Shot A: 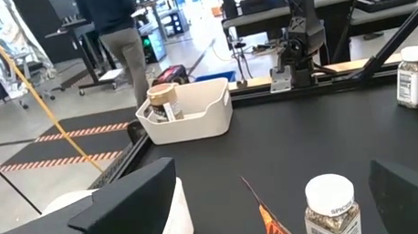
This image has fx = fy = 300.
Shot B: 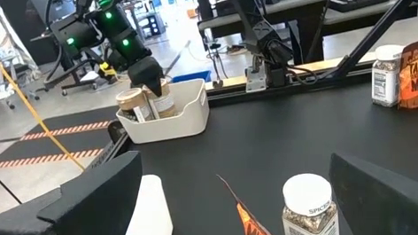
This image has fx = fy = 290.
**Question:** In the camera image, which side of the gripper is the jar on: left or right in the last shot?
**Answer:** right

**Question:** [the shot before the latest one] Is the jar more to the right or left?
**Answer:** right

